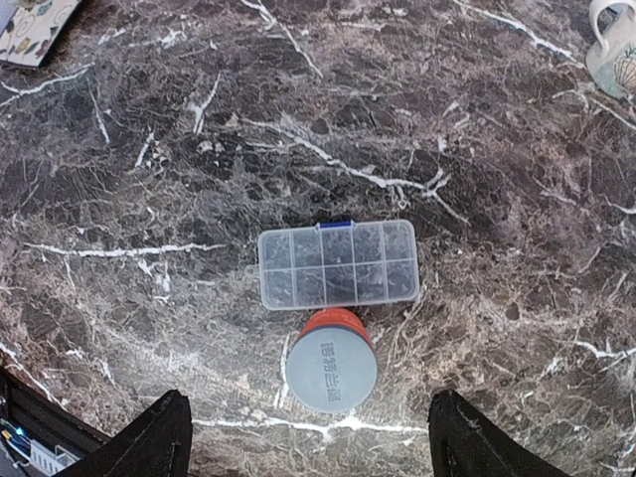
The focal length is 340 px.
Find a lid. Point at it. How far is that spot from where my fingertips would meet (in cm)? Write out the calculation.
Where the fingertips would meet: pixel (309, 411), depth ≈ 9.4 cm
Lid: pixel (332, 367), depth ≈ 17.7 cm
Forward = object depth − fingertip depth = 17.7 − 9.4 = 8.3 cm
Right of the fingertips ≈ 1.3 cm
Down from the fingertips ≈ 1.8 cm
Total distance = √(forward² + right² + down²) = √(8.3² + 1.3² + 1.8²) = 8.6 cm
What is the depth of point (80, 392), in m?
0.30
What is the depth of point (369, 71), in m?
0.30
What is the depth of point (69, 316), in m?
0.31
